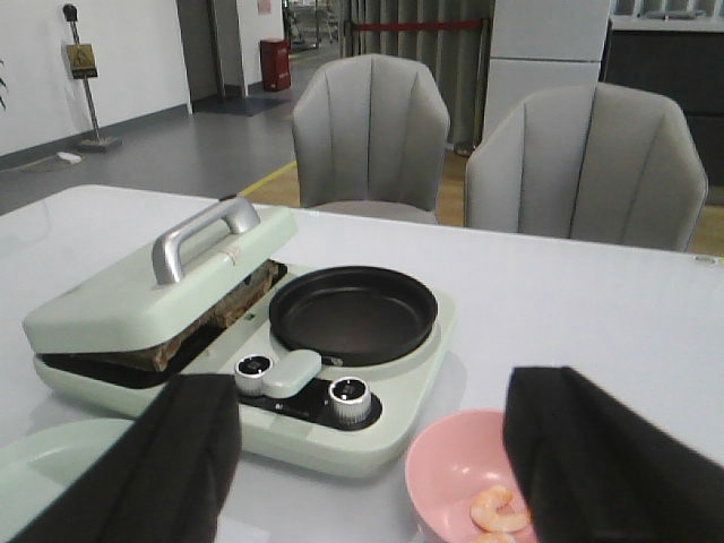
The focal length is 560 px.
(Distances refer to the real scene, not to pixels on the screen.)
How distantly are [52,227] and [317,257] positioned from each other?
0.460 meters

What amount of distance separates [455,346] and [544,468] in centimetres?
53.2

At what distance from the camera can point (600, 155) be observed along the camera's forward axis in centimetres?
122.9

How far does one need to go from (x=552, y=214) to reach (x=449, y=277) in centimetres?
63.9

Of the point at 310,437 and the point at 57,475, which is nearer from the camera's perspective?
the point at 310,437

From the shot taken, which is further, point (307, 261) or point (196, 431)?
point (307, 261)

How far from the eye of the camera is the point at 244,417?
0.430 meters

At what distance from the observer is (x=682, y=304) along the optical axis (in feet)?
2.261

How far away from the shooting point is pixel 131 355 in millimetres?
471

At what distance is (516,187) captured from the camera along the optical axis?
1.277 m

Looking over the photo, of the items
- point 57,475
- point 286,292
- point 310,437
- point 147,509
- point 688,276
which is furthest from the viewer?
point 688,276

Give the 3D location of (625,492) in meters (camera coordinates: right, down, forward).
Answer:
(0.035, 0.031, 0.073)

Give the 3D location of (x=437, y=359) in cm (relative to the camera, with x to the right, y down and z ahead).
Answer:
(7.0, 8.9, 49.5)

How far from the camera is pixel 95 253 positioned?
83.6 cm

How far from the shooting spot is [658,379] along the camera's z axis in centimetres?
56.3

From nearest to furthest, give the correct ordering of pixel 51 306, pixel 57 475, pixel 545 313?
1. pixel 57 475
2. pixel 51 306
3. pixel 545 313

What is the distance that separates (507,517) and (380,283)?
0.272m

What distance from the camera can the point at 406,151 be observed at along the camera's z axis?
1.762 metres

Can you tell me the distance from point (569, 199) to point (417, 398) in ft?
3.186

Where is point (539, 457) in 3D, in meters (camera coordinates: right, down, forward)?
(0.028, 0.031, 0.088)

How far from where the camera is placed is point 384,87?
5.776 ft

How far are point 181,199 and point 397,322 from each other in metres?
0.639

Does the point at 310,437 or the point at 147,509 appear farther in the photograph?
the point at 310,437
